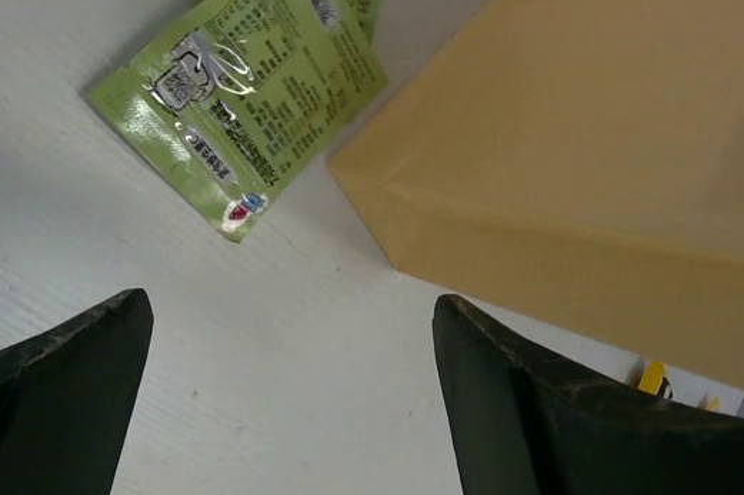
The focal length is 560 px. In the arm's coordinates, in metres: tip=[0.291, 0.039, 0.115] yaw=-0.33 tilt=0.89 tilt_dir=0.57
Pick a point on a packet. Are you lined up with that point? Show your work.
Packet: at (229, 101)
Where the gripper would land if lowered vertically: (147, 239)
Offset right in the image ≈ 0.032 m
Offset up in the image ≈ 0.054 m
Image right, in the arm's axes = (cos(yaw), sin(yaw)) = (cos(-0.33), sin(-0.33)) = (0.946, -0.324)
Image up, in the arm's axes = (-sin(yaw), cos(yaw)) = (0.324, 0.946)
Move = offset right × image right + offset up × image up = 0.032 × (0.946, -0.324) + 0.054 × (0.324, 0.946) = (0.048, 0.041) m
Target = tip + move = (0.291, 0.039) + (0.048, 0.041) = (0.339, 0.080) m
Length of the move = √(0.048² + 0.041²) = 0.063 m
Lined up (within 0.02 m)? 0.063 ≥ 0.02, so no
